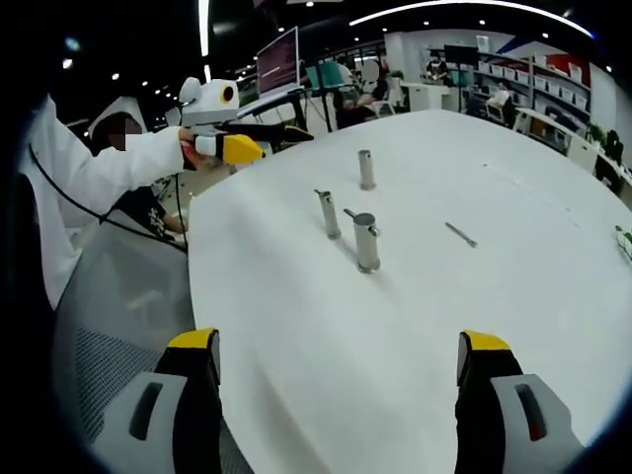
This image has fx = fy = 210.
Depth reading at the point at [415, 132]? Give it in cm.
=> 53.0
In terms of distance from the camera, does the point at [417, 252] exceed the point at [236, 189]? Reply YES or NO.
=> NO.
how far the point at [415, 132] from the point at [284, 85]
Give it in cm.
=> 47.1
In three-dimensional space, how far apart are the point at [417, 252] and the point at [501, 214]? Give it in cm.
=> 16.7
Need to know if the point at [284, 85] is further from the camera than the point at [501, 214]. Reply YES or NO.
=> YES.
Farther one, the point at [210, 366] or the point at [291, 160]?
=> point at [291, 160]
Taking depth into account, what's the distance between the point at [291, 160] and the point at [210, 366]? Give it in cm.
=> 50.8
